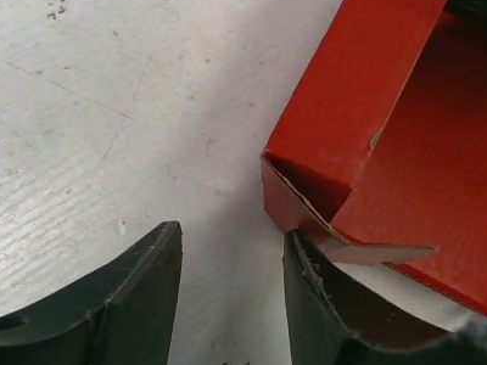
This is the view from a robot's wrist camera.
To line the gripper up with the red box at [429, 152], it needs to move 78 millimetres to the right.
To be level with the red box, the gripper must still advance 52 millimetres.
